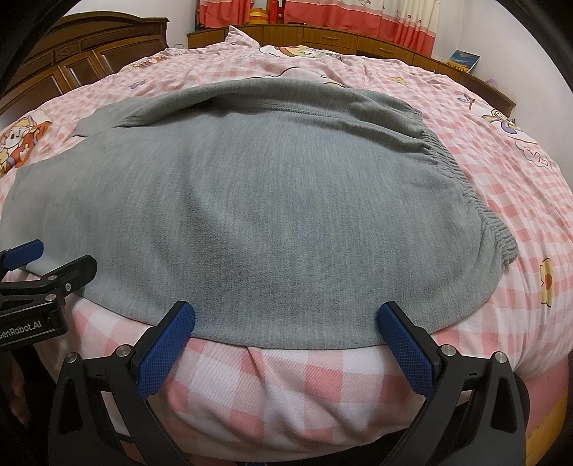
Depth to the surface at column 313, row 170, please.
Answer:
Approximately 12.7 centimeters.
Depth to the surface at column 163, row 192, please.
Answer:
Approximately 11.5 centimeters.
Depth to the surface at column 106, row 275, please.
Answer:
Approximately 9.7 centimeters.
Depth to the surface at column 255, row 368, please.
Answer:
Approximately 8.2 centimeters.
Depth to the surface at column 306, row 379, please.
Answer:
Approximately 7.8 centimeters.
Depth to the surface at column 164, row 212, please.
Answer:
Approximately 10.9 centimeters.
